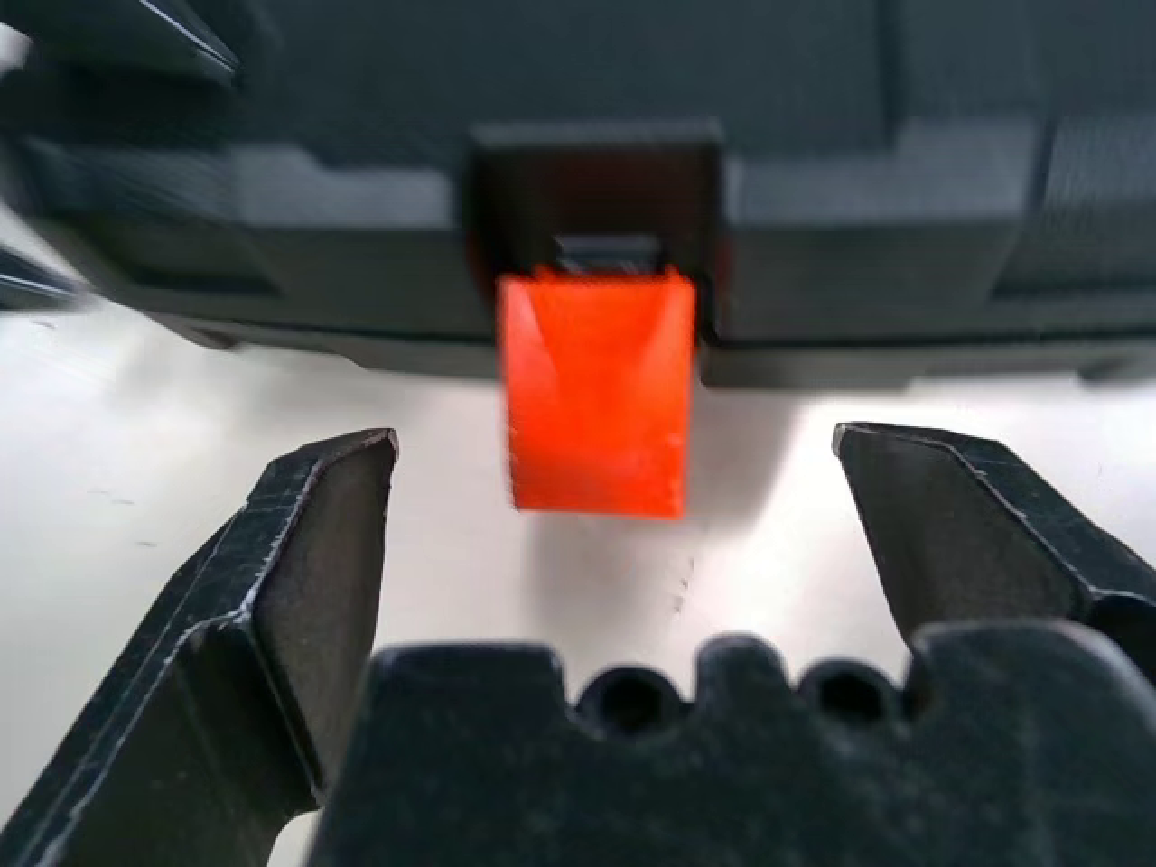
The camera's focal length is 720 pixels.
The orange latch less wide than 4 cm? Yes or no?
Answer: Yes.
